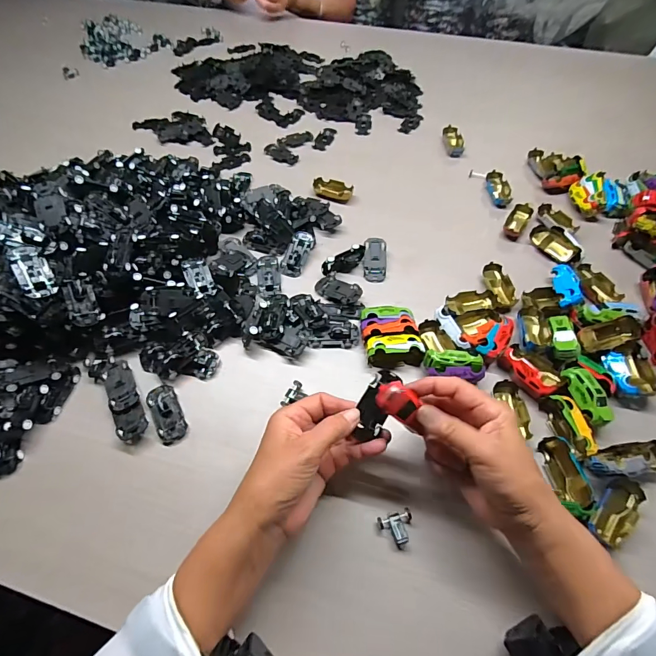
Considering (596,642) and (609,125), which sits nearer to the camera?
(596,642)

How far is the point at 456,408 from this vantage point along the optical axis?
333 millimetres

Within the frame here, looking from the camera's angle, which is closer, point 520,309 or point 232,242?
point 520,309

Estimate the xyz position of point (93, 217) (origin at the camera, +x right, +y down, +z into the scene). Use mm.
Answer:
(-284, -134, 467)

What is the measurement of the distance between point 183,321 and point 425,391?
0.29 m

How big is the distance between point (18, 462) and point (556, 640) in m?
0.50

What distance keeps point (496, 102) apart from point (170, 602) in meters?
0.91

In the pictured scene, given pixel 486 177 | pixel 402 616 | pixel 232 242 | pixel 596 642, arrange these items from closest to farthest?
pixel 596 642, pixel 402 616, pixel 232 242, pixel 486 177

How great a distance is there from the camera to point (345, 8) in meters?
1.09

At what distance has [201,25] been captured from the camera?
94.6 cm

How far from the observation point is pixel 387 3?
1.88 m

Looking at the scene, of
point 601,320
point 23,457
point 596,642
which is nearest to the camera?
point 596,642

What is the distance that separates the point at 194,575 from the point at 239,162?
60.1 centimetres

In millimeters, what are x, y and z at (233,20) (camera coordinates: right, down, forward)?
(-243, -789, 991)

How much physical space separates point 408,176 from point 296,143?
208mm

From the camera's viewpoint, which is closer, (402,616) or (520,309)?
(402,616)

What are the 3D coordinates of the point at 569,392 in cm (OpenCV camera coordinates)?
(25.6, 6.8, 40.9)

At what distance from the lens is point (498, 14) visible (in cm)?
173.7

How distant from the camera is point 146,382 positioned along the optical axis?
0.44 m

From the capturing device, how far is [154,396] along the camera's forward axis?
16.75 inches

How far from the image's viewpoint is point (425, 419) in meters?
0.31

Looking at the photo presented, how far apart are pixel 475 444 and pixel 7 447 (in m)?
0.46

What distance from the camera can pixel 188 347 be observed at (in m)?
0.44
